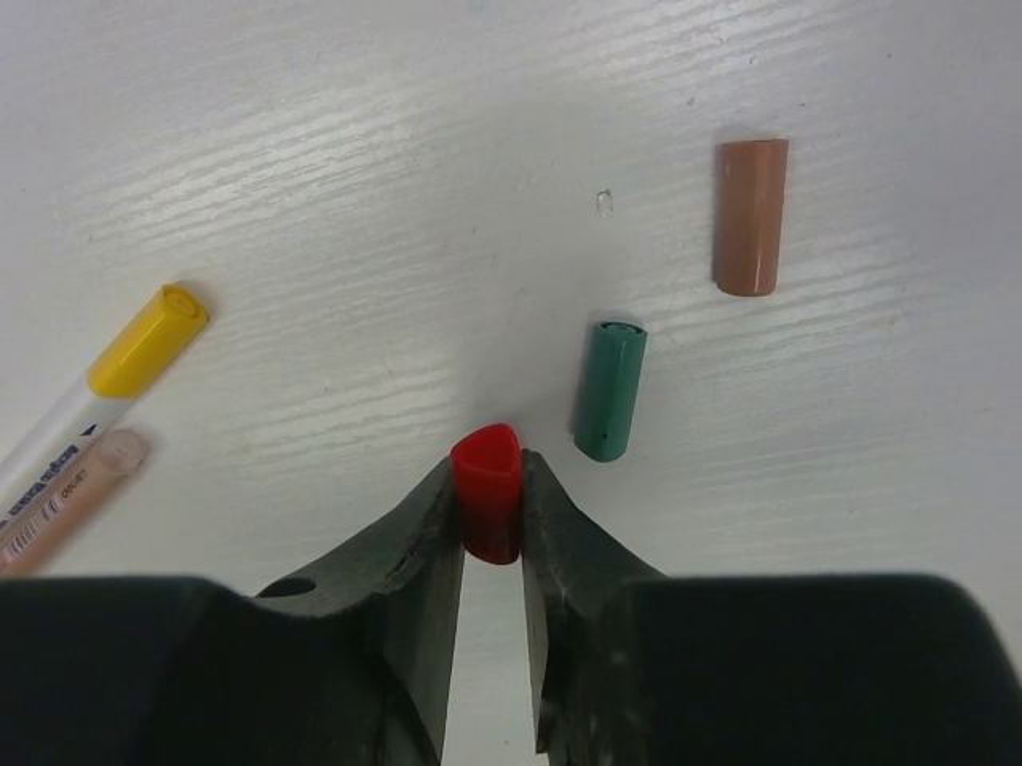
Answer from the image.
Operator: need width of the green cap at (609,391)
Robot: 1.2 centimeters.
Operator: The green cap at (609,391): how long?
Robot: 3.3 centimeters.
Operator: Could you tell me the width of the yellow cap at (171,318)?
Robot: 1.2 centimeters.
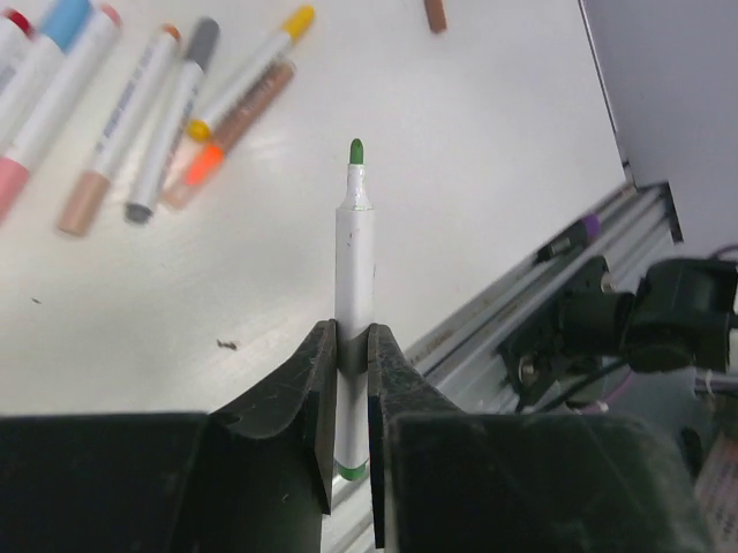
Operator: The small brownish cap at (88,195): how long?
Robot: 3.1 centimeters.
